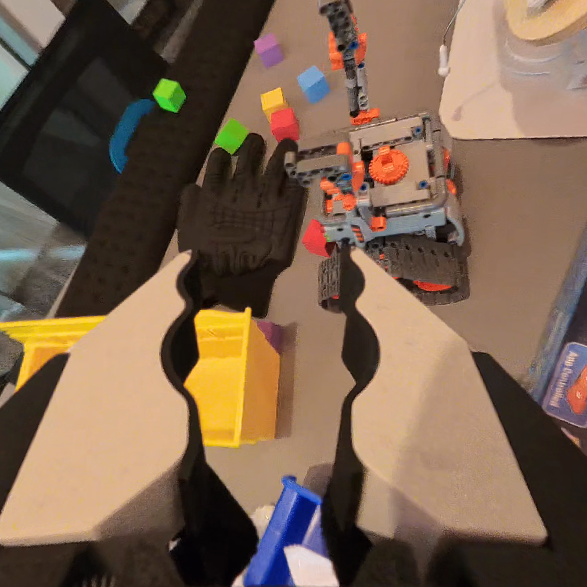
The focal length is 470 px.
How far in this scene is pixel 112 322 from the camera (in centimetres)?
9.8

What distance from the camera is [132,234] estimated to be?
0.547 metres

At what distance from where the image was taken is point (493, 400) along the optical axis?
0.272 feet

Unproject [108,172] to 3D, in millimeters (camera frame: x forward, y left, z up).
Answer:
(1064, 431, 279)

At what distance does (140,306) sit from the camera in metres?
0.104

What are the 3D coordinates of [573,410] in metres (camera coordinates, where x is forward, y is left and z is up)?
(0.311, -0.181, -0.076)

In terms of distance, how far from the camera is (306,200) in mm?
513

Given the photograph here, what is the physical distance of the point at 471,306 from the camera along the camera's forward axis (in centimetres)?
41.6

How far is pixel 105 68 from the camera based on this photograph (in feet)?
3.314

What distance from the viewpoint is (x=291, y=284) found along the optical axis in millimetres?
480

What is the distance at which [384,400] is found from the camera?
8.2cm

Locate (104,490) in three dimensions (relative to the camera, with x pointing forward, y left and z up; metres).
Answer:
(0.065, 0.027, -0.028)
